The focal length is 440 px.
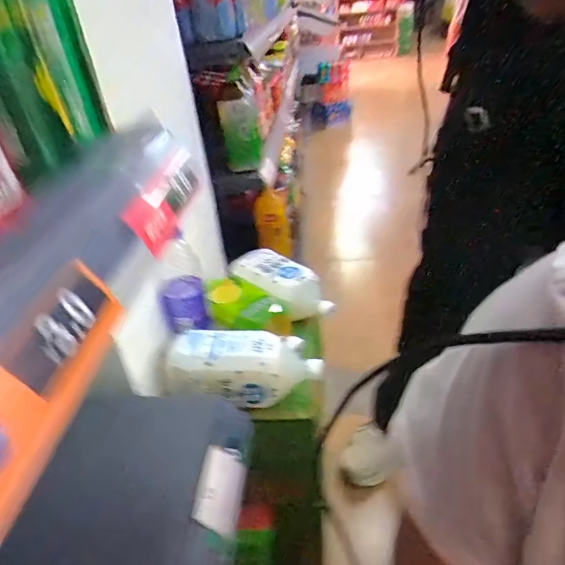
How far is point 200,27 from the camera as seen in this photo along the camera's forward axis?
888mm

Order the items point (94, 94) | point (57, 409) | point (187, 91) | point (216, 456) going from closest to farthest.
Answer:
point (57, 409) → point (94, 94) → point (216, 456) → point (187, 91)

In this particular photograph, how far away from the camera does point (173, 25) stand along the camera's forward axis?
775 millimetres

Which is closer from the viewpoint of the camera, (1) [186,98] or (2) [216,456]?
(2) [216,456]

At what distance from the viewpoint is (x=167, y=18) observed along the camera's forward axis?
29.95 inches

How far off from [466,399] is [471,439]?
0.080 feet

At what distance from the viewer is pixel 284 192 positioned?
1380mm

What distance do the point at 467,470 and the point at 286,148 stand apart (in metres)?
1.649

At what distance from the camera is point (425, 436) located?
278 mm

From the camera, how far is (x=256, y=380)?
603 millimetres

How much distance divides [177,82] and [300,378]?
60.6cm

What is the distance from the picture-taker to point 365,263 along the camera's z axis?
8.382 feet

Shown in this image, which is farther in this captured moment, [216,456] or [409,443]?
[216,456]

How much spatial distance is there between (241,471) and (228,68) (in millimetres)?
876

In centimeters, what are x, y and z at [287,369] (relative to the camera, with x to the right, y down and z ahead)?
(0.7, 12.0, 60.2)

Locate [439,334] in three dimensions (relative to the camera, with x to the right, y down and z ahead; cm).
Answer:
(27.9, 9.2, 77.8)

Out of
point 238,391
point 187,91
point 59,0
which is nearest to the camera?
point 59,0

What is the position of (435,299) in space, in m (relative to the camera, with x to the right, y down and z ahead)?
(0.271, 0.031, 0.776)

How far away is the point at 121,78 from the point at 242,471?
74.3 centimetres

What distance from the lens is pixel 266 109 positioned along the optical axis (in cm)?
137.2

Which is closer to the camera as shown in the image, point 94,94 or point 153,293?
point 94,94

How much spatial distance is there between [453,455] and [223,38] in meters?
0.927

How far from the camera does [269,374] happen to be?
1.976 ft
